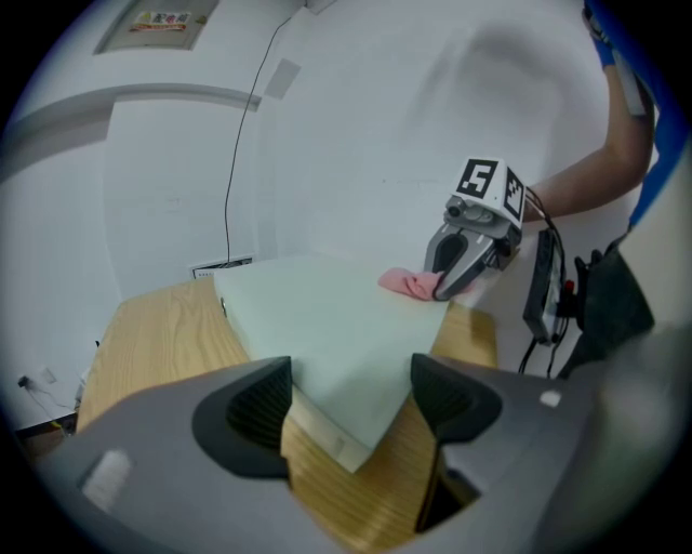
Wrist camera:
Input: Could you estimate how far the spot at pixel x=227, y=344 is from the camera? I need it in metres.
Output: Approx. 0.182 m.
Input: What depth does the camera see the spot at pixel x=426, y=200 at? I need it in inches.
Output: Approx. 12.8 in.
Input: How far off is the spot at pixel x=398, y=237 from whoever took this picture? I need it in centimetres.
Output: Approx. 39.0 cm.
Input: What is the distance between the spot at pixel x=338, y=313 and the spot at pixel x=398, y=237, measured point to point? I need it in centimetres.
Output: Approx. 31.2 cm.
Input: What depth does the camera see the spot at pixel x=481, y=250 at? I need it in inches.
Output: Approx. 6.4 in.
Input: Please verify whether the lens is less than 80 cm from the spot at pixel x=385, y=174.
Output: Yes.
